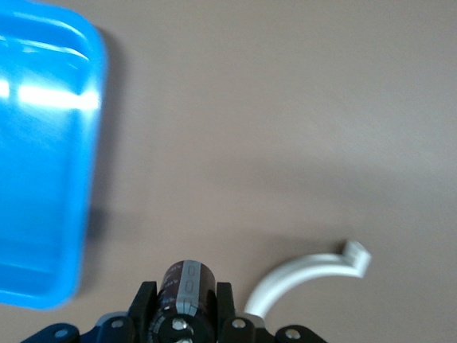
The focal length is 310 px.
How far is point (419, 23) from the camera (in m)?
0.267
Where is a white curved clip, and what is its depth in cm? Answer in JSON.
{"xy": [351, 264], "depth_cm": 28.9}
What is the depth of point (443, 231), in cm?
30.3
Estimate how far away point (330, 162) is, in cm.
29.0
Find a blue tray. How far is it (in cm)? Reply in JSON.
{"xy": [28, 61], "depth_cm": 27.3}
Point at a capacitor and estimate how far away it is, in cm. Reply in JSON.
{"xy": [183, 324], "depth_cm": 12.8}
